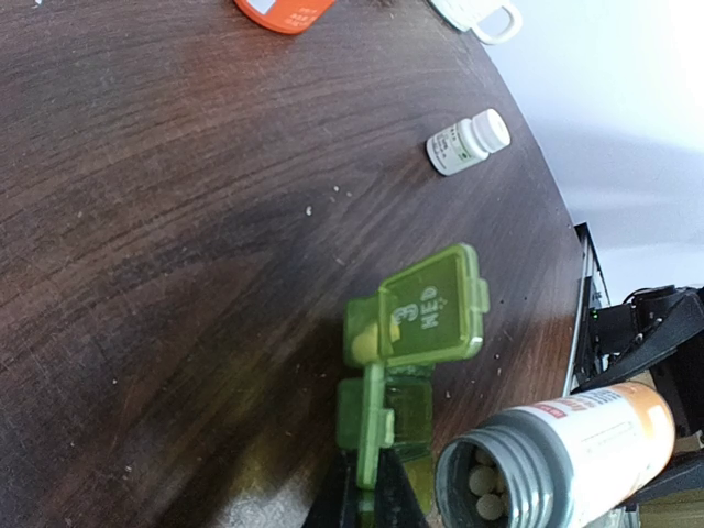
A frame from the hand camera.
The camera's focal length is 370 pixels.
Input: camera to the point at <508, 244> longer than camera to the point at <65, 75>? (Y/N)
Output: Y.
Input: Looking at this photo, what's the depth of the point at <427, 123> in inches? Write numbers in words.
Output: Ten inches.
Input: Is the point at <116, 31> set back farther from the camera than the point at <630, 261>? (Y/N)
Output: N.
